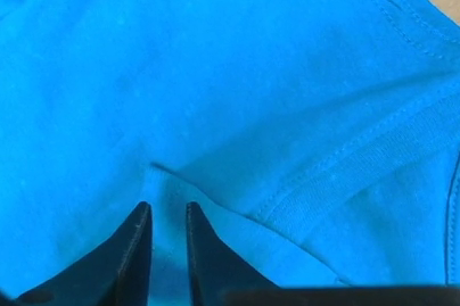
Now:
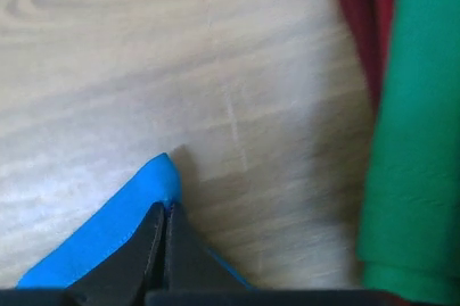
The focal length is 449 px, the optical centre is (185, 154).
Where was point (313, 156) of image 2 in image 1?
out of view
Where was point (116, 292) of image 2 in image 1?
on the gripper
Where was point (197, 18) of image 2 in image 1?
out of view
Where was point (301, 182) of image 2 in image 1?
out of view
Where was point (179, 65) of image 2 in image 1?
out of view
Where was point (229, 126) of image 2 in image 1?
out of view
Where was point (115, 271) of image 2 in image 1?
on the gripper
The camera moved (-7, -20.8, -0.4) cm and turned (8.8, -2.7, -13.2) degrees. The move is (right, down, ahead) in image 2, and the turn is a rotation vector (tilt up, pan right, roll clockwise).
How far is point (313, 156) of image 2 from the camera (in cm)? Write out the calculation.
Match in image 1: out of view, so can't triangulate
Depth ~ 15.4 cm
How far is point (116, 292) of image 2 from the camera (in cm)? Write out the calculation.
Match in image 1: it moves with the camera, so can't triangulate
Depth ~ 7.8 cm
